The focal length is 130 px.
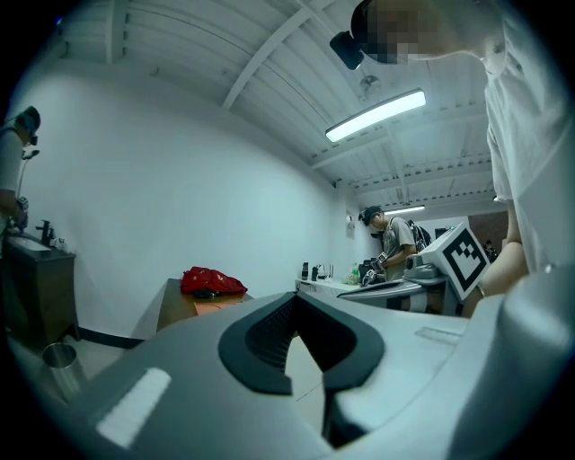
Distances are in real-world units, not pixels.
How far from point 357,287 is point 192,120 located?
2624 mm

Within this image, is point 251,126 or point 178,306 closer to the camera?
point 178,306

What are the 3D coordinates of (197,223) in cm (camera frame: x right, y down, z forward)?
(-83.5, -5.4, 108.0)

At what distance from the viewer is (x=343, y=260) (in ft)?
8.12

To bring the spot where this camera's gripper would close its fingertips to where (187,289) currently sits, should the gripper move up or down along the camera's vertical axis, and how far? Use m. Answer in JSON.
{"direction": "down", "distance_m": 0.336}

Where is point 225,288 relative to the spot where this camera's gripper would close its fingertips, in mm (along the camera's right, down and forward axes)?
(-474, 380, 775)

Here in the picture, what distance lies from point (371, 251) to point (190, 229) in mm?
4687

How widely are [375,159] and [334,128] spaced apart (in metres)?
1.36

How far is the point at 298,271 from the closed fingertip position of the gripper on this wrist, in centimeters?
189.1

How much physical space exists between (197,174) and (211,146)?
1.181ft

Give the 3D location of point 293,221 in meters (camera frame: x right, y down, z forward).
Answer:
(0.046, -0.112, 1.921)

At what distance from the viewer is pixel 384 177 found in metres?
2.56

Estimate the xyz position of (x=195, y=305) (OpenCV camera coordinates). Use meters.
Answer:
(-0.395, 0.320, 0.453)

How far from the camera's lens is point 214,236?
118.2cm

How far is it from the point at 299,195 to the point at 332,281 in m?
1.37

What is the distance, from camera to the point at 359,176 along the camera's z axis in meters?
2.70

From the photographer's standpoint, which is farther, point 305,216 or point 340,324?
point 305,216

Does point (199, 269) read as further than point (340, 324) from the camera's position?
Yes

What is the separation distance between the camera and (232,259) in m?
1.28

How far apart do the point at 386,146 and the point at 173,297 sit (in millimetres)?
3098

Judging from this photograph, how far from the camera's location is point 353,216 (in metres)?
3.01

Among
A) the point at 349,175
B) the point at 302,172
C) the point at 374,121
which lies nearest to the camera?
the point at 374,121

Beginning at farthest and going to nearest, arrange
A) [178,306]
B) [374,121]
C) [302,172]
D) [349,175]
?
[349,175] → [302,172] → [374,121] → [178,306]

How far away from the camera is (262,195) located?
1.60 meters

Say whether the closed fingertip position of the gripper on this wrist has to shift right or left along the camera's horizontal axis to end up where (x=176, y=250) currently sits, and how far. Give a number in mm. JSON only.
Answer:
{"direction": "left", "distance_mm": 964}

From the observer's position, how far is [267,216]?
162.0 cm

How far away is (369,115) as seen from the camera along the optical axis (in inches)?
40.07
